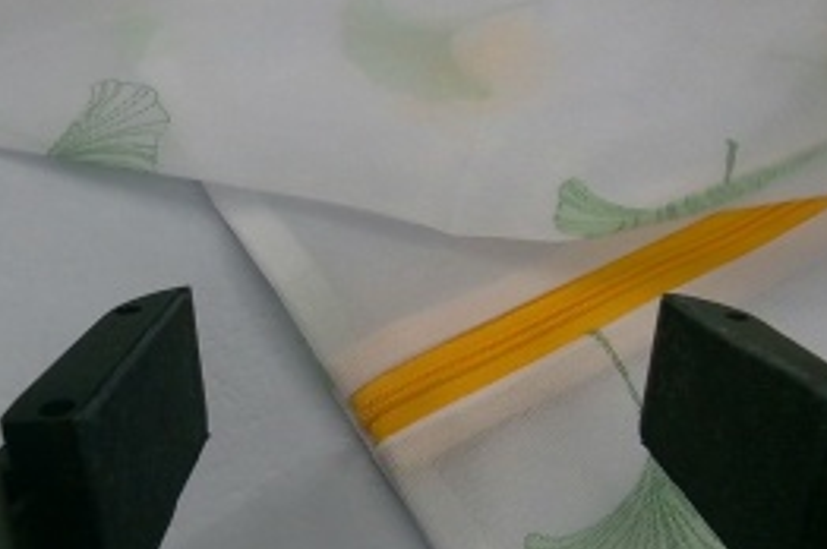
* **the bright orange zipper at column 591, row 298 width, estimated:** 1.3 cm
